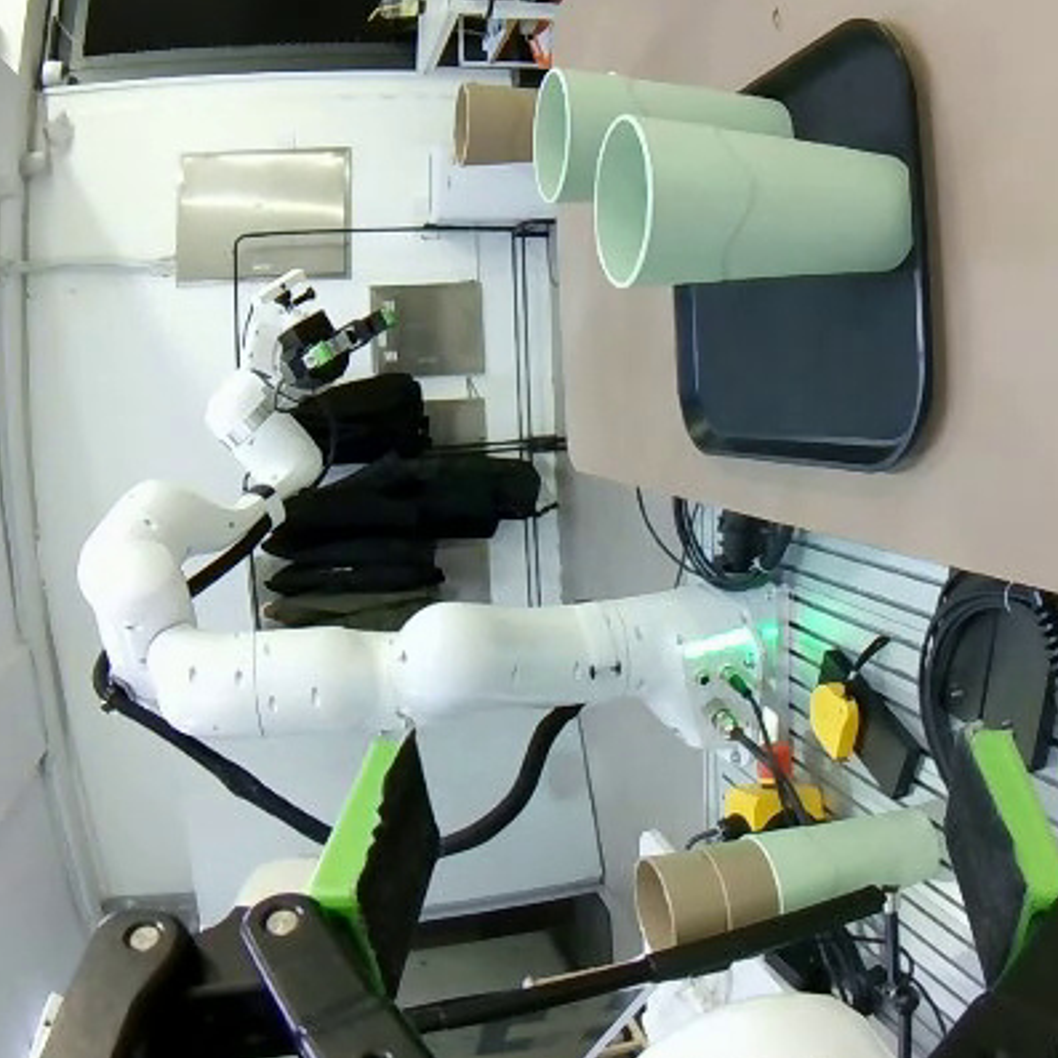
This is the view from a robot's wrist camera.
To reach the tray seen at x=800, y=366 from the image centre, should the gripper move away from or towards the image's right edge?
towards
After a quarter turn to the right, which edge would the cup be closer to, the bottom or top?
bottom
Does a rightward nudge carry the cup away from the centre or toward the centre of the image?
away from the centre
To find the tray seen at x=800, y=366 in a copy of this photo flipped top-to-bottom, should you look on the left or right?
right
